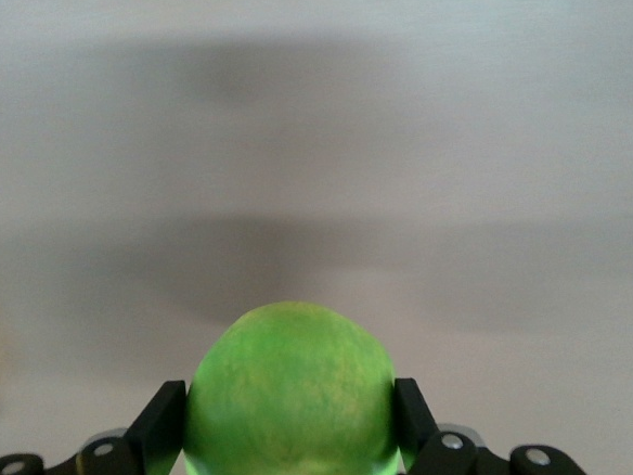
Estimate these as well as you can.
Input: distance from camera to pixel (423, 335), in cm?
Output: ~30 centimeters
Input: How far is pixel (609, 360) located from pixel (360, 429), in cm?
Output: ~26 centimeters
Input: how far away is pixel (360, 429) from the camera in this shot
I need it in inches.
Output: ~5 inches
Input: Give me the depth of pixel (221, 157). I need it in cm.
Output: ~25 centimeters
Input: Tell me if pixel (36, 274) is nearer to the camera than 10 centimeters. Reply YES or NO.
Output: NO
